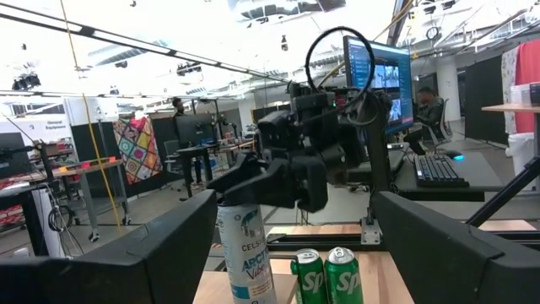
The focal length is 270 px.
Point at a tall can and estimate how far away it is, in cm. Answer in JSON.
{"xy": [240, 225], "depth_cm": 34.1}
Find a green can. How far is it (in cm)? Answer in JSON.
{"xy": [343, 285], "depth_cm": 48.8}
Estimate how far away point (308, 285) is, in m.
0.507
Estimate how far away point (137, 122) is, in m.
5.433
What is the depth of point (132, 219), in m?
3.944
